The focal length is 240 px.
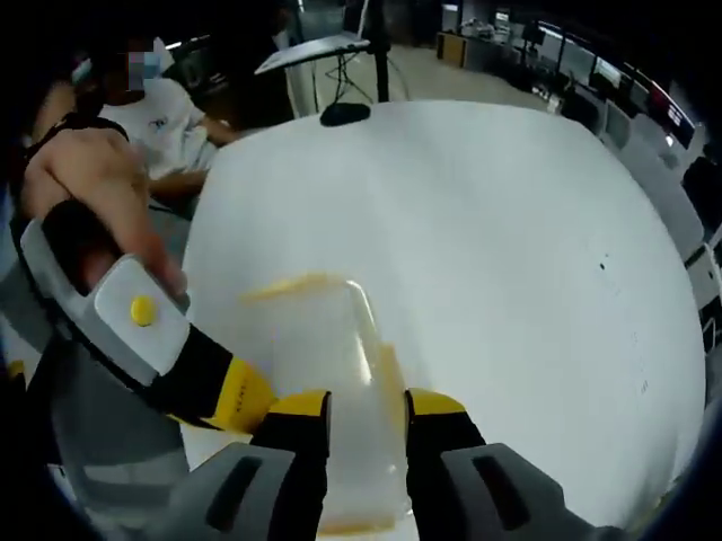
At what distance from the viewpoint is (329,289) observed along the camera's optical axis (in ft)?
0.782

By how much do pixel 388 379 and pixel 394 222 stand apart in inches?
6.72

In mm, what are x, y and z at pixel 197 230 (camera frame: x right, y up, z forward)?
(-258, 74, 300)

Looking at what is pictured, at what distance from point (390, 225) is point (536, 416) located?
263 millimetres

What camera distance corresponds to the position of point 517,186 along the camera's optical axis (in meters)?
0.293

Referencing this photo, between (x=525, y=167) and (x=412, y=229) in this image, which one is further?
(x=525, y=167)

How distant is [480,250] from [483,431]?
0.189m

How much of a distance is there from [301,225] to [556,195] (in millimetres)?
403

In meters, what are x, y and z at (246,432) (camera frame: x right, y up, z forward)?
(-0.045, -0.058, 0.068)

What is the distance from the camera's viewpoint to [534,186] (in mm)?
293

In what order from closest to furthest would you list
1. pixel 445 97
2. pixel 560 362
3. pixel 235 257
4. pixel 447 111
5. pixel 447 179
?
pixel 560 362
pixel 235 257
pixel 447 179
pixel 447 111
pixel 445 97

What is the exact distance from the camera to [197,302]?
0.796 ft

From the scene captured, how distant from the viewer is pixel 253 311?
0.233m

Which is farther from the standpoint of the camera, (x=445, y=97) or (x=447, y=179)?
(x=445, y=97)

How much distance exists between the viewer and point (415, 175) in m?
0.307

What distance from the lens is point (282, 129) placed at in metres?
0.414

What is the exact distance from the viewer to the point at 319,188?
1.002 ft

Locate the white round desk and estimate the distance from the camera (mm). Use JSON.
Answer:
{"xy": [508, 248], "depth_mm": 244}
